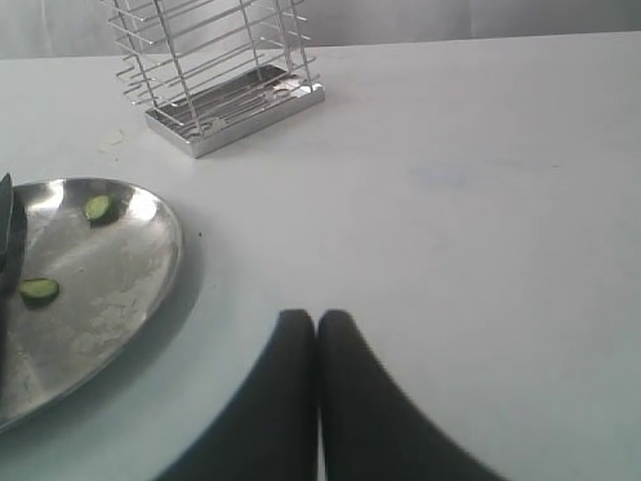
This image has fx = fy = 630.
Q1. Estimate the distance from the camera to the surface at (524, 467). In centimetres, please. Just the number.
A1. 28.2

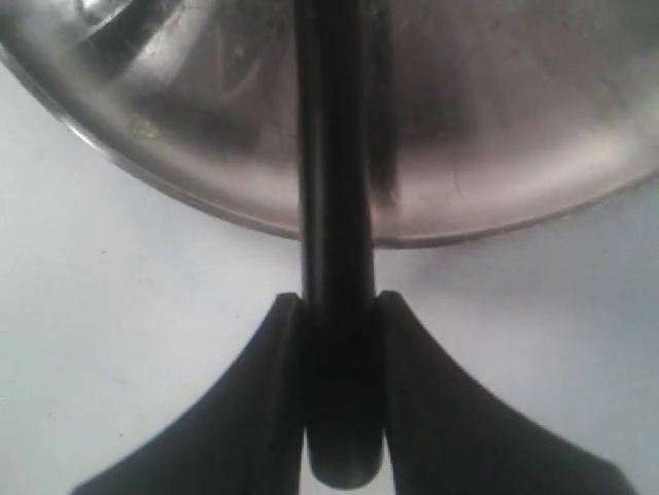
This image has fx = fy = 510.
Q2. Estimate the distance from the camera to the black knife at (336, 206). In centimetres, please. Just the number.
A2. 11.2

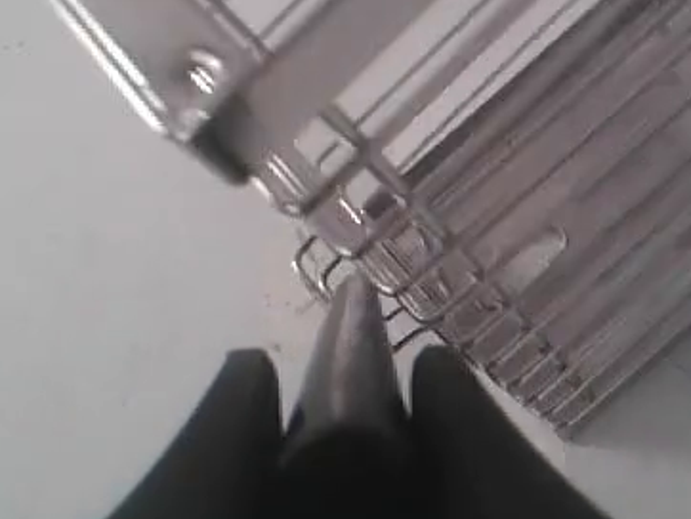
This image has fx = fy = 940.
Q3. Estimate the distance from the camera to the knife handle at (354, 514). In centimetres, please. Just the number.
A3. 9.8

